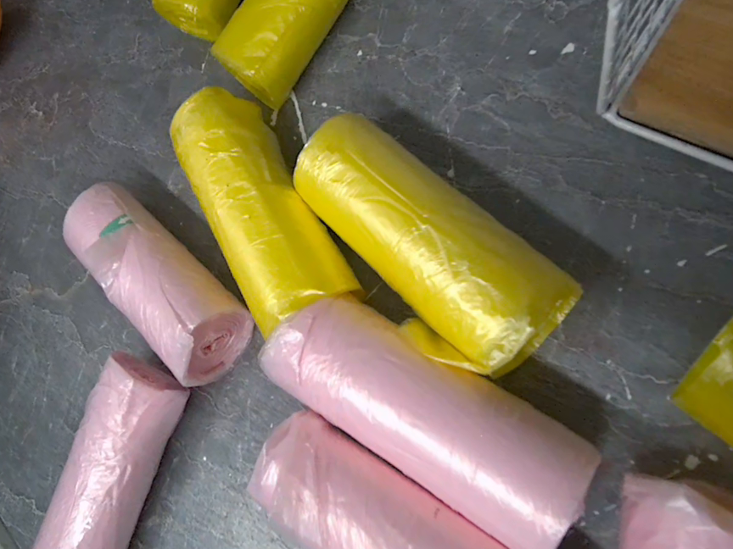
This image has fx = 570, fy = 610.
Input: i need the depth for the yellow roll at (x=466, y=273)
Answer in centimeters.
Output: About 23 cm.
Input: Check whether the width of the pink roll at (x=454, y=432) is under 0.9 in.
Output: nope
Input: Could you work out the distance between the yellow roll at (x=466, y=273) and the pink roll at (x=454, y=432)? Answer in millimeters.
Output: Just about 60 mm.
